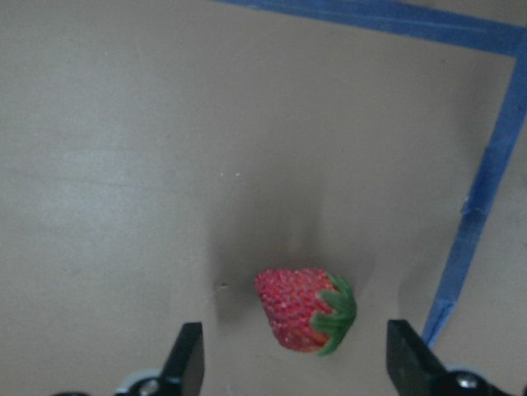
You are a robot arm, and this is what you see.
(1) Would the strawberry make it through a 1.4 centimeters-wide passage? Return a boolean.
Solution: False
